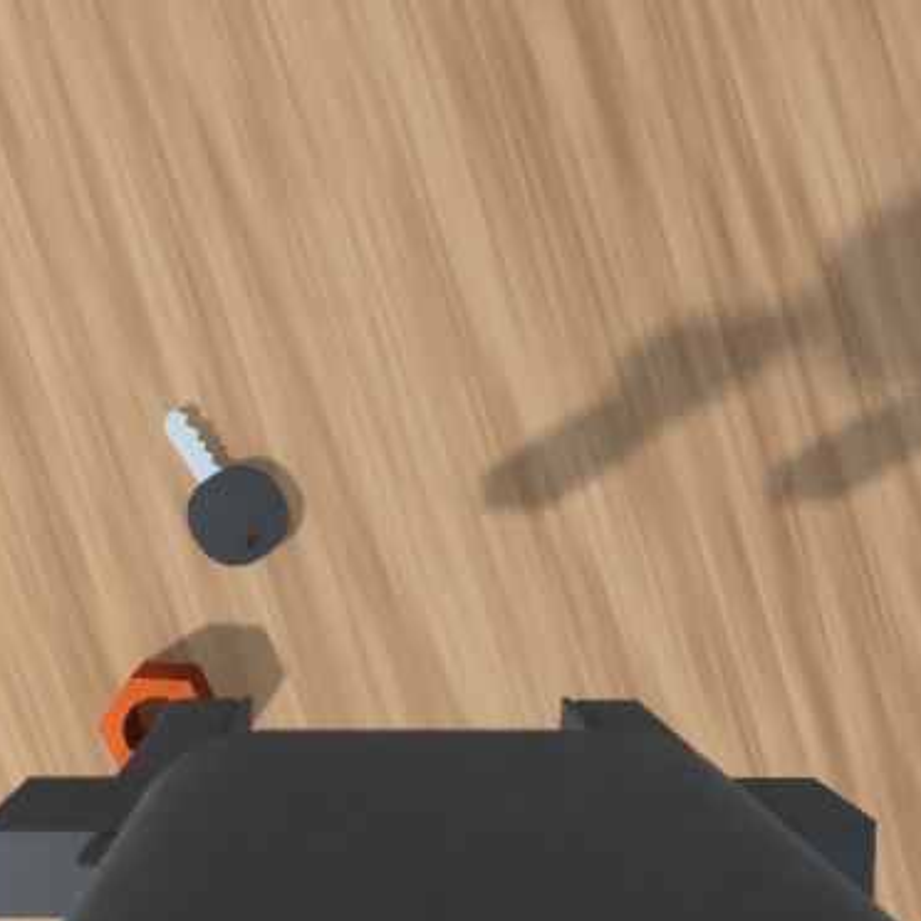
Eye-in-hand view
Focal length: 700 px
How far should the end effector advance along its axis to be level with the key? 1.9 inches
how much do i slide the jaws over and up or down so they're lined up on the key 1.7 inches left / 1.6 inches up
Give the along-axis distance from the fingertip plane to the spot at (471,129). 2.0 inches
